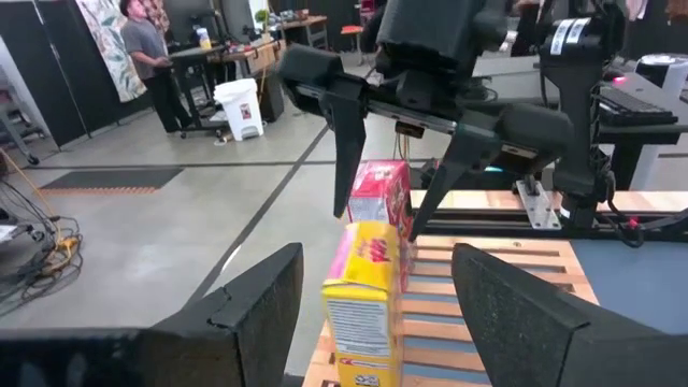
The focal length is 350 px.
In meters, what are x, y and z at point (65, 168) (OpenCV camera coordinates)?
(-3.325, -0.337, 4.058)

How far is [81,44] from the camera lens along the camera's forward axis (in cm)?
473.7

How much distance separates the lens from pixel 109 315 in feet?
6.136

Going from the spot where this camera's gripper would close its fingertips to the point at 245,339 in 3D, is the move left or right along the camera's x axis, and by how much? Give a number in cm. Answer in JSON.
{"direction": "left", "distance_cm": 2.8}

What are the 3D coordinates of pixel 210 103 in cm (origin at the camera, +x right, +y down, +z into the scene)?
(-181.6, -123.4, 459.9)

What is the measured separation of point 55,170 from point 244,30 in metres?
2.890

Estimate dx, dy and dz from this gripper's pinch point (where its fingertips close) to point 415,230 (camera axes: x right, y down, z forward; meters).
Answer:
(0.035, 0.003, 0.120)

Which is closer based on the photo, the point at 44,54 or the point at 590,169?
the point at 590,169

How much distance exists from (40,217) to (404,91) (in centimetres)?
366.8

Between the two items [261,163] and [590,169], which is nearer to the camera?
[590,169]

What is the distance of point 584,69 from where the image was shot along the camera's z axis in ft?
1.415

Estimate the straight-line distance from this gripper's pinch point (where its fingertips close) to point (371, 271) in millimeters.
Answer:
109

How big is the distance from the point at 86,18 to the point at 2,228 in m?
3.511

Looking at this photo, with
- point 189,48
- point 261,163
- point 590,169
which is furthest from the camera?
point 189,48

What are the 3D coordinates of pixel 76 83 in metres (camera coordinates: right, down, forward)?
(-3.722, -1.563, 4.740)

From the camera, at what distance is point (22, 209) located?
9.883 feet

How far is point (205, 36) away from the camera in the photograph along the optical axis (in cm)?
404.6

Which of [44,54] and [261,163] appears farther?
[44,54]

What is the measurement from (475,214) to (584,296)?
1.337ft

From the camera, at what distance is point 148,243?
2440 mm

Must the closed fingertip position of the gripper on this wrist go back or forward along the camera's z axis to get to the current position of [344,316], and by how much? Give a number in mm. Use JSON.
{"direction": "forward", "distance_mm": 104}

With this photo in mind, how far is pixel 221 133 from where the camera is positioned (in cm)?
422.1

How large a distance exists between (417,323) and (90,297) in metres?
2.362

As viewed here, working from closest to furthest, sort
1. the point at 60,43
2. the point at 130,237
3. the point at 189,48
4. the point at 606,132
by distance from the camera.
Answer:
the point at 606,132, the point at 130,237, the point at 189,48, the point at 60,43

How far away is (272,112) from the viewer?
450.1 cm

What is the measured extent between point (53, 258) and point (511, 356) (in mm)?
3195

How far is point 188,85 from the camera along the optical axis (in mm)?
4144
